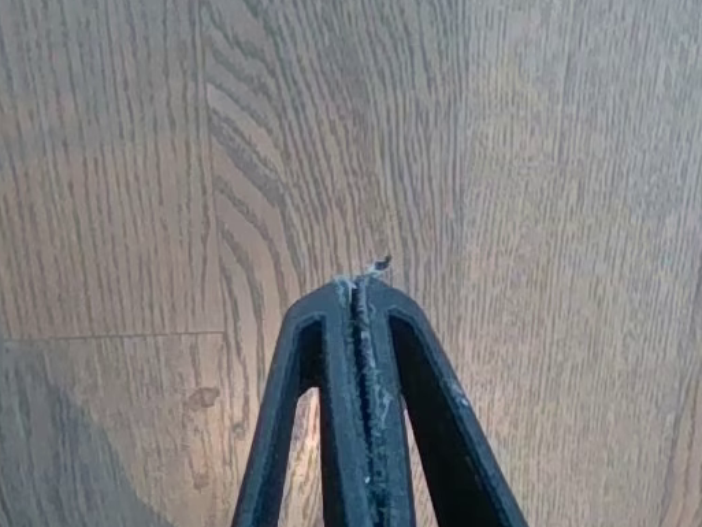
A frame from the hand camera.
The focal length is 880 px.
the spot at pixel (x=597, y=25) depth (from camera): 16.7 in
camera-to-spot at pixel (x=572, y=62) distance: 16.9 in
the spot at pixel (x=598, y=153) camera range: 17.5 in
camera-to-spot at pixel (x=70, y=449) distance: 19.2 in
